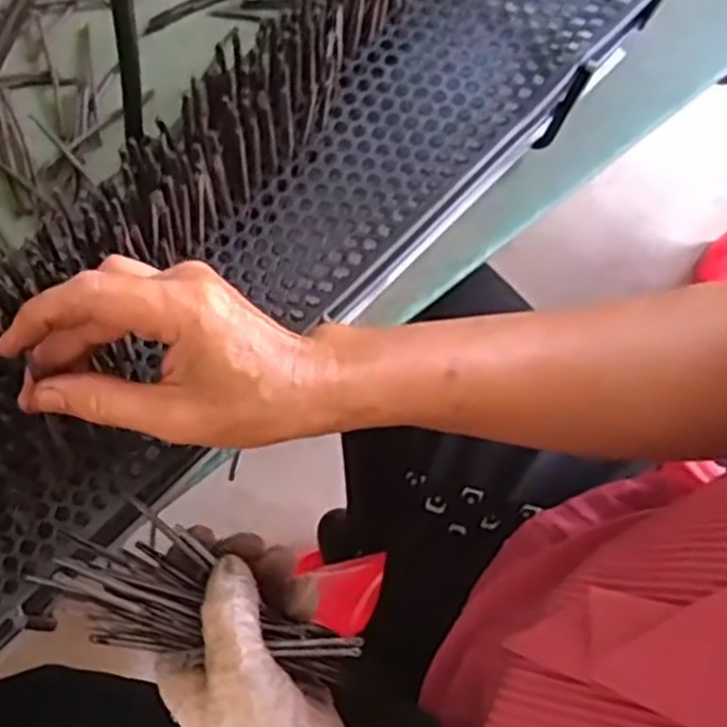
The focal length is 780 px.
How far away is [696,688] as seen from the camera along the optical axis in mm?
268

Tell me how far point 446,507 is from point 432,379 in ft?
0.692

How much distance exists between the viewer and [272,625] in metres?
0.359

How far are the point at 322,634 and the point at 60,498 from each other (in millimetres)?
143

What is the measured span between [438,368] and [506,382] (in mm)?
29

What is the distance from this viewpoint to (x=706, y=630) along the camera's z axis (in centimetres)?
28.0

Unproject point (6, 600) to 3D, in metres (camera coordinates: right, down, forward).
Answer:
(-0.167, 0.112, 0.331)

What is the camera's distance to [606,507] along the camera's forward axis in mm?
482

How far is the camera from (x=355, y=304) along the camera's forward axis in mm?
439

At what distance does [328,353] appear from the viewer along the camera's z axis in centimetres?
34.0

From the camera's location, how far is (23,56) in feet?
1.777

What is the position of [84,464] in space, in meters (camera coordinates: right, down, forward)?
(-0.144, 0.052, 0.379)

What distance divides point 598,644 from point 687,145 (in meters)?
1.222

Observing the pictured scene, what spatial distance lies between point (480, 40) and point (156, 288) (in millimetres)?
302

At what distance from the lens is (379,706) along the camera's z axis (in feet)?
2.396

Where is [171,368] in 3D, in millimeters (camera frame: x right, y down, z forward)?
(-77, 3, 306)

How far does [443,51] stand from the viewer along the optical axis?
507 millimetres
